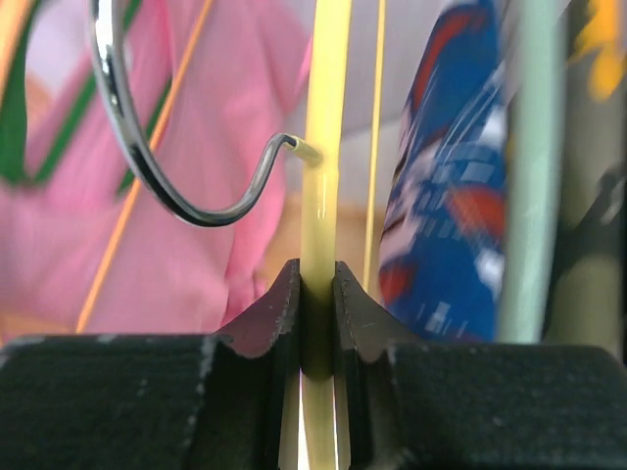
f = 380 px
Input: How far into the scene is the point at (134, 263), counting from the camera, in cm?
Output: It's 30.2 centimeters away.
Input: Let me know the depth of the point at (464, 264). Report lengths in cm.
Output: Around 21.0 centimeters.
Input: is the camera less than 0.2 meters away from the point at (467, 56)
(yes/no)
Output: No
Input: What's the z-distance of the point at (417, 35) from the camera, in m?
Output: Looks like 0.544 meters.
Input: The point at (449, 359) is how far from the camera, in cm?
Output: Depth: 3.8 centimeters.
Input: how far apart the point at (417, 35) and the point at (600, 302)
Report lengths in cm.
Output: The distance is about 45.2 centimeters.
